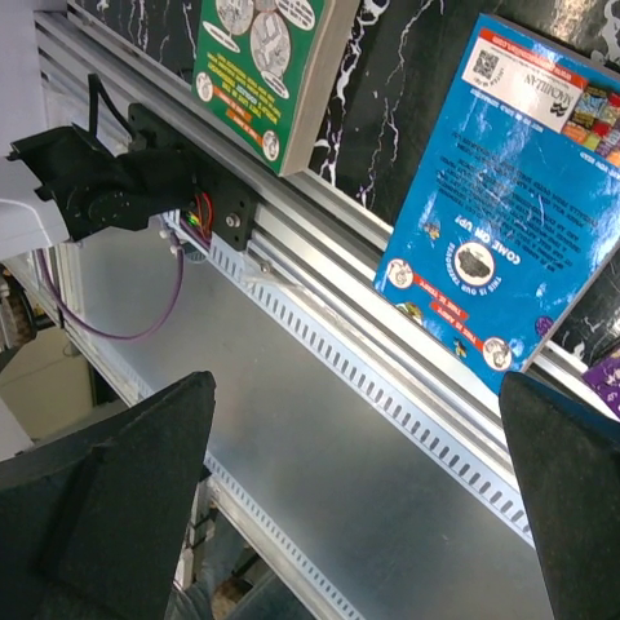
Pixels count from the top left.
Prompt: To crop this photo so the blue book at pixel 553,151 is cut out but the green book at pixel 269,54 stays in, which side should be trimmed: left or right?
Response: Right

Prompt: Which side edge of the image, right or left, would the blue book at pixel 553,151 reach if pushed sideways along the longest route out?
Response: Left

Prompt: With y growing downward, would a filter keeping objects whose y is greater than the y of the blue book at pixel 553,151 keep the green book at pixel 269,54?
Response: No

